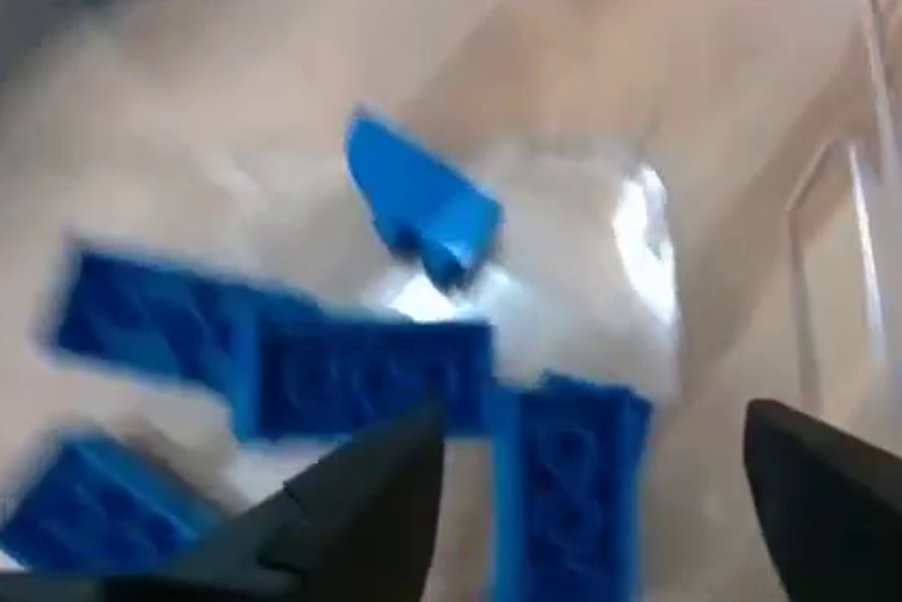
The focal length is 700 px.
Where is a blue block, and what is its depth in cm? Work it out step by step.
Location: (565, 425)
Edge pixels: (496, 520), (637, 520)
Size in pixels = 637 - 496 = 141 px
Physical size ~ 3.4 cm
Depth = focal length * physical size / size in pixels = 700 * 3.4 / 141 = 16.9 cm
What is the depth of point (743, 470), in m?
0.218
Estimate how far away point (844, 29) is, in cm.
24.1
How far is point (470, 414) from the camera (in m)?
0.184
